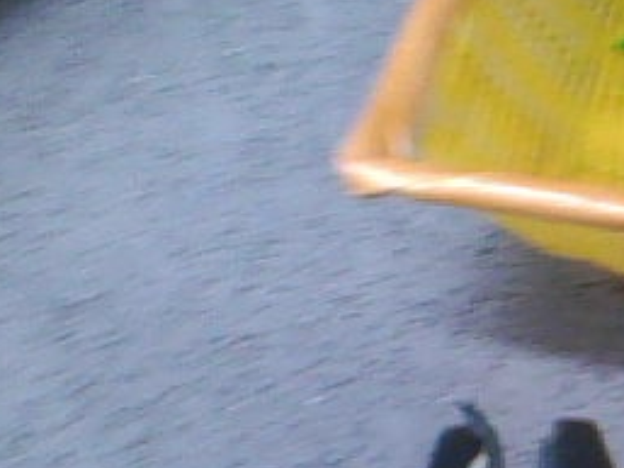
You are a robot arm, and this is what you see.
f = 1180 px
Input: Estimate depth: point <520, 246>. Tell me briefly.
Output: Its depth is about 34.0cm.
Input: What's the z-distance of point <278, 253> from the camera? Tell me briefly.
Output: Approximately 35.7cm.
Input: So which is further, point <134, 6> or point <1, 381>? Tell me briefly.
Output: Probably point <134, 6>.
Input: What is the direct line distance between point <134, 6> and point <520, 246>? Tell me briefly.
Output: Around 20.1cm, point to point.
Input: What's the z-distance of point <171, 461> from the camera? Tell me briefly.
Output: It's about 31.0cm away.
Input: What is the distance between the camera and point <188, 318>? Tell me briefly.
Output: It's 34.5cm away.
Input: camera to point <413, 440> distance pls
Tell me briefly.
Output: That's 30.1cm.
